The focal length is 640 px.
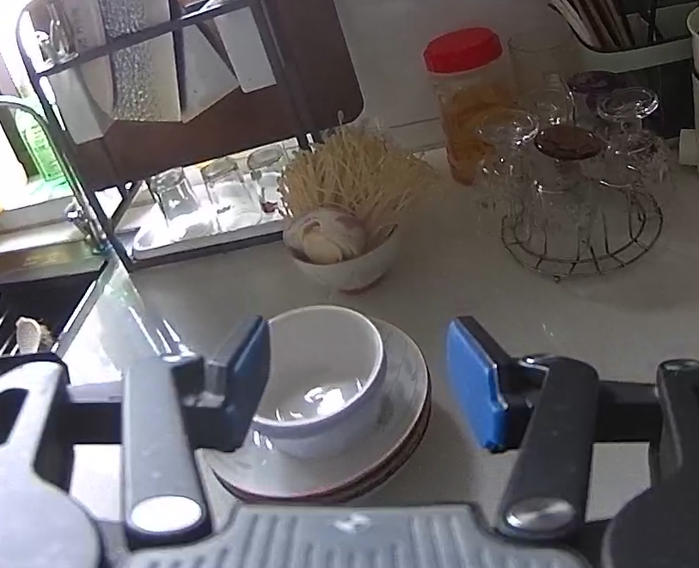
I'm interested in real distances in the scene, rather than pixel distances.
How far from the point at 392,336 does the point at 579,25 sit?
0.396 metres

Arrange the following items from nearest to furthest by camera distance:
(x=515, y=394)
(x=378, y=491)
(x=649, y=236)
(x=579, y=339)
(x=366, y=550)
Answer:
(x=366, y=550) → (x=515, y=394) → (x=378, y=491) → (x=579, y=339) → (x=649, y=236)

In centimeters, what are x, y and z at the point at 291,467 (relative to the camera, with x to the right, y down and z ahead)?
(-4.3, 13.6, 45.5)

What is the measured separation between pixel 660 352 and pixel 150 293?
22.67 inches

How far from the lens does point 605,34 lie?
24.42 inches

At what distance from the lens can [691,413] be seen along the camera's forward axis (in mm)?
75

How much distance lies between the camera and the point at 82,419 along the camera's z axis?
9.1 cm

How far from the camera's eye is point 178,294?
0.743m

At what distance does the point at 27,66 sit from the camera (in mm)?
635

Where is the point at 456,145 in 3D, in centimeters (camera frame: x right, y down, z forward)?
(12.9, -16.5, 74.4)

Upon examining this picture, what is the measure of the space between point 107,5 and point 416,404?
0.514 meters

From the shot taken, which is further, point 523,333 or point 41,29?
point 41,29

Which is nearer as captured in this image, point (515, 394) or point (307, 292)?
point (515, 394)

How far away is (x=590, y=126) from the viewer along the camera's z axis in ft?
1.831

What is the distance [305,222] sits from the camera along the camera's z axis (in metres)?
0.603

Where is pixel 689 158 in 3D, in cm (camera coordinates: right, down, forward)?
(37.2, -12.5, 61.2)

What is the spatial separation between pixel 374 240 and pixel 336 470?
0.248m

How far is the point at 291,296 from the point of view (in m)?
0.684

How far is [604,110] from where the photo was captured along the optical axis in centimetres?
54.3

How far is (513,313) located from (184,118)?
0.425 meters

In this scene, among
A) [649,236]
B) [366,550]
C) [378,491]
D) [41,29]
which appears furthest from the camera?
[41,29]

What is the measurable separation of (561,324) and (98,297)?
1.870ft

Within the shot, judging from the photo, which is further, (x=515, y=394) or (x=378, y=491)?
(x=378, y=491)
